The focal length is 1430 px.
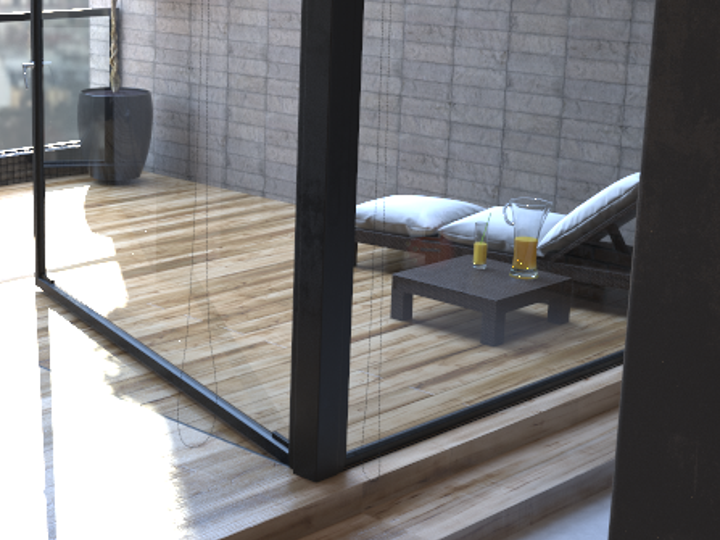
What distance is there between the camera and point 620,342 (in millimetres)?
5745

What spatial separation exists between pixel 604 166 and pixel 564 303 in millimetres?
527

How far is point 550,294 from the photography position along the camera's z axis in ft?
17.3

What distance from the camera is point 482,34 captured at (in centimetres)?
468

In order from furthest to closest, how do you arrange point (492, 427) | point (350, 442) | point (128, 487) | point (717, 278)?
point (492, 427) > point (350, 442) > point (128, 487) > point (717, 278)

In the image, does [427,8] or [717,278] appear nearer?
[717,278]

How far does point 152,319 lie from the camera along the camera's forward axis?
17.8 ft

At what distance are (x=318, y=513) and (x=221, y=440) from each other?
1.81 ft

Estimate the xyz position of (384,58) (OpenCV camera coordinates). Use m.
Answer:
(0.07, -0.64, 4.33)

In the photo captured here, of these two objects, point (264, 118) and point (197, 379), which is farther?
point (197, 379)

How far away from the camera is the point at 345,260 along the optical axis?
4312 mm

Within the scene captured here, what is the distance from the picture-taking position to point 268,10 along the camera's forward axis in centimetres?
441

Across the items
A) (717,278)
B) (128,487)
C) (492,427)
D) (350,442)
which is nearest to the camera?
(717,278)

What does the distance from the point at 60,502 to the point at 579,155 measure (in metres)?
2.27

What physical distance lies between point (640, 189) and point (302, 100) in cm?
319

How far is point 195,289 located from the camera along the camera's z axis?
5068 mm

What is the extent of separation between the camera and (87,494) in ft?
13.9

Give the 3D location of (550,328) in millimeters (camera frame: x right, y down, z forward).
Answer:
(685, 211, 5331)

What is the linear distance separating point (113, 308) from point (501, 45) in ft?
6.50

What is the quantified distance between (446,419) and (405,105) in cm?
113

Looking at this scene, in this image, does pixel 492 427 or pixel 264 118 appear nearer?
pixel 264 118

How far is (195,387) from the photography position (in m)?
5.12

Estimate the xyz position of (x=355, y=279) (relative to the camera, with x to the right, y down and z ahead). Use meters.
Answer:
(-0.02, 0.03, 4.43)
